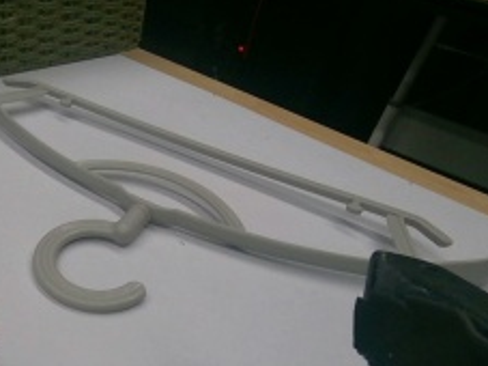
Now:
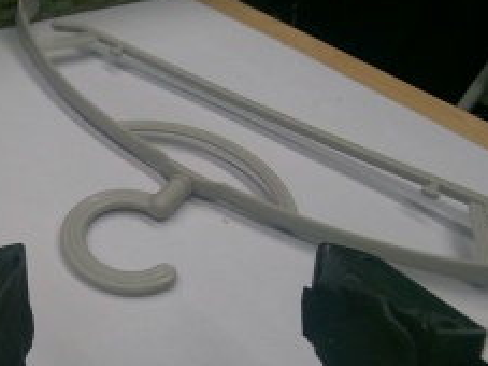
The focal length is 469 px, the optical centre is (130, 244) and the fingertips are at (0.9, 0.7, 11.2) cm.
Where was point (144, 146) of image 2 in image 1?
[102, 182]
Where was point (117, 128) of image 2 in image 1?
[75, 167]
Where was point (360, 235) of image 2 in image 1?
[304, 247]
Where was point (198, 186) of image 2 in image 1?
[155, 213]
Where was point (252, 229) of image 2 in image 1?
[207, 249]
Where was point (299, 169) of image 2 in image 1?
[241, 196]
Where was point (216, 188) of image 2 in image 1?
[171, 214]
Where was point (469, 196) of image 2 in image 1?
[386, 210]
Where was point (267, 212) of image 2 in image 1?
[220, 232]
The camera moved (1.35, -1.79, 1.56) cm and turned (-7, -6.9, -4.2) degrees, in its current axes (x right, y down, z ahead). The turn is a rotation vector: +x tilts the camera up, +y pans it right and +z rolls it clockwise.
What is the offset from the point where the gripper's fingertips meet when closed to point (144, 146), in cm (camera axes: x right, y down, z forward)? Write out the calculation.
Match in image 1: (102, 182)
Lens distortion: small
Corrected for the turn = (102, 182) rotated by (7, 6.9, 4.2) degrees = (165, 123)
Parallax in y = 123 - 146 = -23 px
Pixels from centre = 123 - 244 = -121 px
Depth = (focal length · move down - pixels from centre · move ahead) / parallax = (469 · (-1.79) - (-121) · 1.56) / (-23) = (-839.51 - (-188.76)) / (-23) = -650.75 / (-23) = 28.3 cm
Right of the camera = (x - centre x) · depth / focal length = (144 - 130) · 28.3 / 469 = 0.8 cm
Down from the camera = (y - centre y) · depth / focal length = (146 - 244) · 28.3 / 469 = -5.9 cm
Offset = (right, down, depth) - fingertips = (0.8, -5.9, 28.3) - (0.9, 0.7, 11.2) = (-0.1, -6.6, 17.1) cm
If I closed now, would that point be between the fingertips? no
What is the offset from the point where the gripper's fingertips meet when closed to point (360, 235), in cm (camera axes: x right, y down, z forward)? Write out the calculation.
Match in image 1: (304, 247)
Lens distortion: small
Corrected for the turn = (304, 247) rotated by (7, 6.9, 4.2) degrees = (374, 204)
Parallax in y = 204 - 235 = -31 px
Pixels from centre = 204 - 244 = -40 px
Depth = (focal length · move down - pixels from centre · move ahead) / parallax = (469 · (-1.79) - (-40) · 1.56) / (-31) = (-839.51 - (-62.4)) / (-31) = -777.11 / (-31) = 25.1 cm
Right of the camera = (x - centre x) · depth / focal length = (360 - 130) · 25.1 / 469 = 12.3 cm
Down from the camera = (y - centre y) · depth / focal length = (235 - 244) · 25.1 / 469 = -0.5 cm
Offset = (right, down, depth) - fingertips = (12.3, -0.5, 25.1) - (0.9, 0.7, 11.2) = (11.4, -1.2, 13.9) cm
If I closed now, would that point be between the fingertips? no
